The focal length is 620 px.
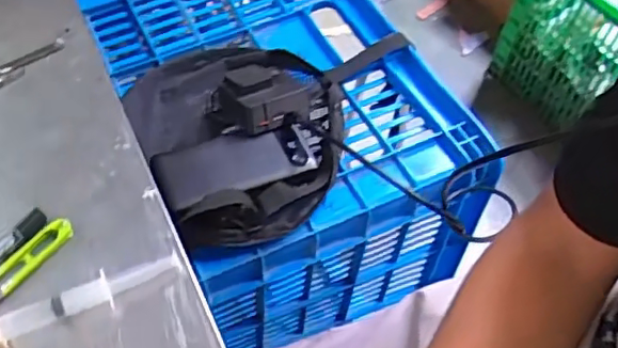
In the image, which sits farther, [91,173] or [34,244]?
[91,173]

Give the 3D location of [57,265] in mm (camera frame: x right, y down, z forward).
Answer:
(-186, 68, 443)

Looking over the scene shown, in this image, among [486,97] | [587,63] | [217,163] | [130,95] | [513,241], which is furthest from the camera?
[486,97]

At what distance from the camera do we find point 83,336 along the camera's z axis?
428mm

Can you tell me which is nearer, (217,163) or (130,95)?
(217,163)

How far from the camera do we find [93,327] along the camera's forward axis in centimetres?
43.2

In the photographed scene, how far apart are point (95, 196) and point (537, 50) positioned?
1.161 metres

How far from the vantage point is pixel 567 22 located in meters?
1.310

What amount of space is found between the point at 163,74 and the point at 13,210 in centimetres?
26.2

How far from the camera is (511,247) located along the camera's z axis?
42.5cm

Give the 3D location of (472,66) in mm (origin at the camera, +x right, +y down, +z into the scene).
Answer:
(418, -281, 1655)

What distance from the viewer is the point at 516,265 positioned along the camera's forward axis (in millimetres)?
423

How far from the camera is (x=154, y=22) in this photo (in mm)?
735

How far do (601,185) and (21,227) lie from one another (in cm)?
40.0

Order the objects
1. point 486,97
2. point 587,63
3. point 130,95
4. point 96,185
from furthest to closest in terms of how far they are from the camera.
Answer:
1. point 486,97
2. point 587,63
3. point 130,95
4. point 96,185

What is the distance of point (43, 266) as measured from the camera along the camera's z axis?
17.37 inches

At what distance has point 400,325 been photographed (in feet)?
1.890

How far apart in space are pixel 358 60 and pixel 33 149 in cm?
37.5

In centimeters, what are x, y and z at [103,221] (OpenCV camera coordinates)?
(-16.4, 3.8, 47.7)

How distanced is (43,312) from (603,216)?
0.368 meters

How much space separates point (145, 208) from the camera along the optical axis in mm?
483

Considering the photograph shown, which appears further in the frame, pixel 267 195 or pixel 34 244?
pixel 267 195

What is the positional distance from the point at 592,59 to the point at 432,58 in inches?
17.53
